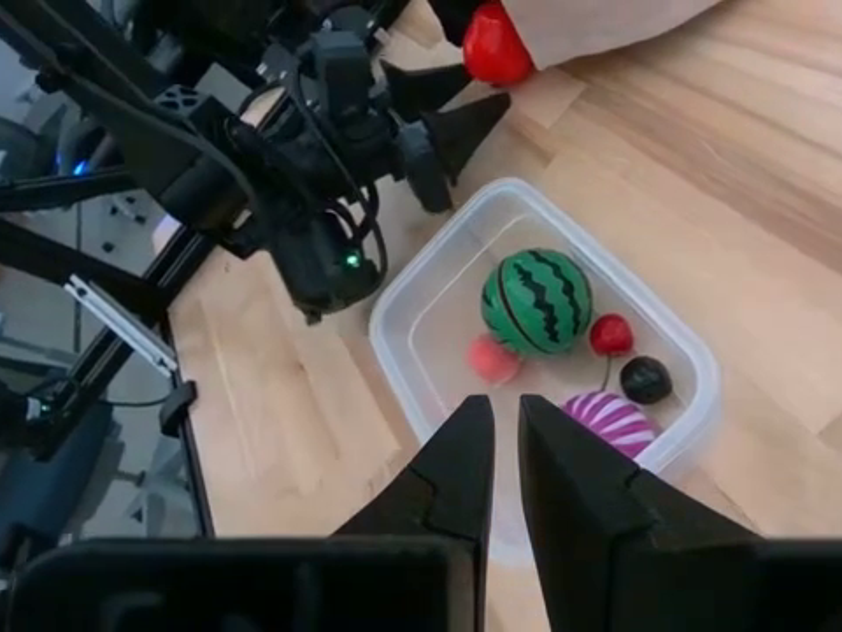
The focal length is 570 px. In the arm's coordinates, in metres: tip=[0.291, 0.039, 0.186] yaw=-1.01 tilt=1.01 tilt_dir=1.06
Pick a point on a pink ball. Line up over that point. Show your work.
Pink ball: pixel (493, 362)
Where the gripper would land: (759, 531)
Offset right in the picture ≈ -0.120 m
Offset up in the picture ≈ 0.102 m
Picture right, in the arm's axes = (cos(yaw), sin(yaw)) = (cos(-1.01), sin(-1.01)) = (0.532, -0.847)
Picture up, in the arm's axes = (-sin(yaw), cos(yaw)) = (0.847, 0.532)
Move = offset right * picture right + offset up * picture up = -0.120 * (0.532, -0.847) + 0.102 * (0.847, 0.532) = (0.023, 0.156) m
Goal = tip + move = (0.291, 0.039) + (0.023, 0.156) = (0.314, 0.195) m
Length of the move = sqrt(0.023^2 + 0.156^2) = 0.158 m
Lined up before the move (within 0.02 m)? 0.158 >= 0.02, so no
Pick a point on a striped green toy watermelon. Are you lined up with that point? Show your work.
Striped green toy watermelon: pixel (537, 308)
Where the gripper would land: (759, 531)
Offset right in the picture ≈ -0.070 m
Offset up in the picture ≈ 0.107 m
Picture right, in the arm's axes = (cos(yaw), sin(yaw)) = (cos(-1.01), sin(-1.01)) = (0.532, -0.847)
Picture up, in the arm's axes = (-sin(yaw), cos(yaw)) = (0.847, 0.532)
Move = offset right * picture right + offset up * picture up = -0.070 * (0.532, -0.847) + 0.107 * (0.847, 0.532) = (0.053, 0.116) m
Goal = tip + move = (0.291, 0.039) + (0.053, 0.116) = (0.344, 0.155) m
Length of the move = sqrt(0.053^2 + 0.116^2) = 0.128 m
Lined up (within 0.02 m)? 0.128 >= 0.02, so no
